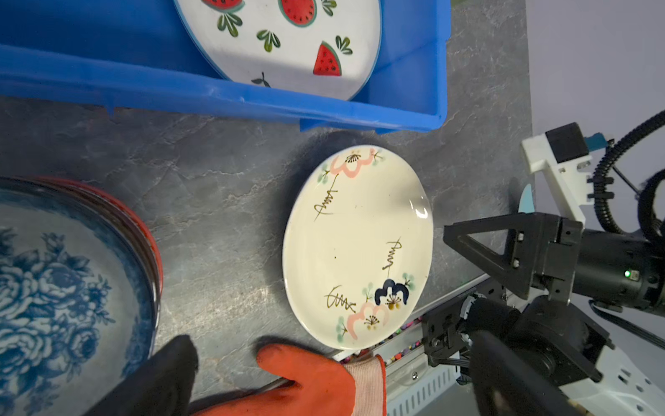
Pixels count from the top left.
**Question:** I want the one farther from the camera, the point at (457, 258) or the point at (555, 115).
A) the point at (555, 115)
B) the point at (457, 258)
**Answer:** A) the point at (555, 115)

**Question:** Can you tell how much farther the camera is from the point at (549, 18) than from the point at (204, 276)?
A) 229.3 cm
B) 26.8 cm
C) 54.8 cm
D) 112.1 cm
**Answer:** B) 26.8 cm

**Question:** Tell me the distance from the viewpoint to the point at (630, 284).
A) 23.2 cm
B) 48.7 cm
**Answer:** A) 23.2 cm

**Question:** Let me know the depth of the point at (192, 365).
A) 17.6 cm
B) 9.7 cm
C) 2.9 cm
D) 5.3 cm
**Answer:** B) 9.7 cm

**Question:** Give me the range from the camera to the point at (595, 268).
A) 24.0 cm
B) 79.4 cm
C) 43.7 cm
**Answer:** A) 24.0 cm

